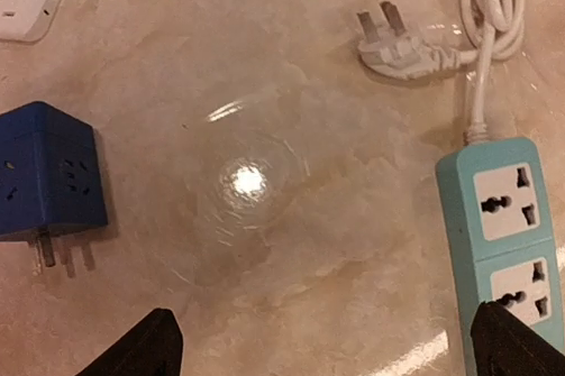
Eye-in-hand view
**Question:** Looking at this photo, which side of the blue cube socket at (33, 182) holds the teal power strip, right or left?
**Answer:** Right

**Question:** If the photo were cut along a vertical line running between the teal power strip and the white plug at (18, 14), which piece would hold the white plug, the left or right one?
**Answer:** Left

**Question:** If this image were projected onto a see-through screen, is the white plug on the right or left for viewers behind the screen?
**Answer:** Right

**Question:** If y grows downward from the top of the photo, does the white plug have a bigger y than the teal power strip?
**Answer:** No

**Question:** Pushing the blue cube socket from its left side in the image, would it travel toward the edge or the middle of the photo?
**Answer:** The middle

**Question:** If paint floods the photo upward from the bottom, does the white plug stay clear of it longer than the teal power strip?
**Answer:** Yes

